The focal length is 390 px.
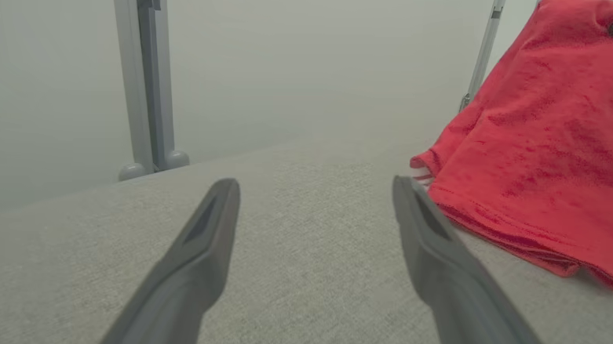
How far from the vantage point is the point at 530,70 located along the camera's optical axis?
0.305 metres

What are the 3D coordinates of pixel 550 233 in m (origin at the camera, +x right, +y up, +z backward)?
(0.176, -0.045, -0.278)

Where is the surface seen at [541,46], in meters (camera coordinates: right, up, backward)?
(0.195, 0.103, -0.304)

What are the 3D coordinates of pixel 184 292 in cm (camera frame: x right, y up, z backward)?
(-2.3, -2.3, -7.7)

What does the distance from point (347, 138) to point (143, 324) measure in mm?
424

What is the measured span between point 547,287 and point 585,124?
122 millimetres

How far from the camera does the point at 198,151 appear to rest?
2.327 ft

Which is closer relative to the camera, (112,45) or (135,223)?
(135,223)

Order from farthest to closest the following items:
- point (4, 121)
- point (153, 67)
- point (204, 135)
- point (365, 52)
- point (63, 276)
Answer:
point (365, 52) > point (204, 135) > point (153, 67) > point (4, 121) > point (63, 276)

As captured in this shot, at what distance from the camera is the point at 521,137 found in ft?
0.994

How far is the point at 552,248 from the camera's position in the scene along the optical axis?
10.65 inches

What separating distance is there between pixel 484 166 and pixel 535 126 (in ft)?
0.165

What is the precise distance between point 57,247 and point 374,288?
0.205 meters

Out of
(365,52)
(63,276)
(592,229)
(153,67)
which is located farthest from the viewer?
(365,52)

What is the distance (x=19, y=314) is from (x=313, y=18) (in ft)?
2.119

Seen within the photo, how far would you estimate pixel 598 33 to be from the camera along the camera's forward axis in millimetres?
280

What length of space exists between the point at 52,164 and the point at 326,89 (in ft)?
1.662

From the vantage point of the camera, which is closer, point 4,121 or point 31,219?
point 31,219

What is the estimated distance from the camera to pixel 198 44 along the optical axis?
61.5 centimetres

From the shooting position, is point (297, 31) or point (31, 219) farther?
point (297, 31)

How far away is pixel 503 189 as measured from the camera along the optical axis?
30.6 cm

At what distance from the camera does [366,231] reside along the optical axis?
295mm

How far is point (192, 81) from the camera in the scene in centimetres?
64.0
